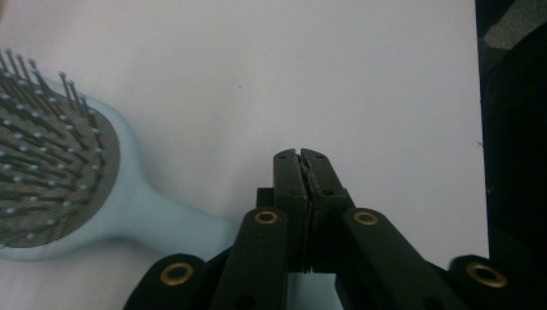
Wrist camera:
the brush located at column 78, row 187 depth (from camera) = 107 mm.
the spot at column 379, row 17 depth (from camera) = 172 mm.
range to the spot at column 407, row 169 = 142 mm.
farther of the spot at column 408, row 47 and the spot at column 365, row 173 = The spot at column 408, row 47.
